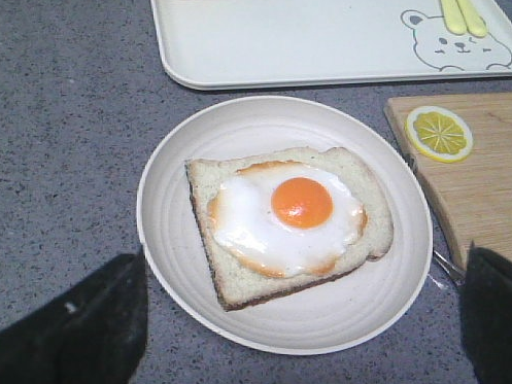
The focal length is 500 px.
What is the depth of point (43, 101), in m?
0.377
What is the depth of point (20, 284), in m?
0.295
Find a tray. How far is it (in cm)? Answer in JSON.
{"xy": [296, 12], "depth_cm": 50.7}
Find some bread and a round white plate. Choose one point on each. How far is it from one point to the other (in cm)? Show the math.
Bread: pixel (241, 288), depth ≈ 30.4 cm
Round white plate: pixel (335, 316), depth ≈ 32.2 cm
Offset in the image plane ≈ 6.2 cm
Depth offset = 32.2 - 30.4 = 1.8 cm
Total distance = √(offset in the image plane² + depth offset²) = √(6.2² + 1.8²) = 6.5 cm
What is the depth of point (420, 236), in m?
0.355
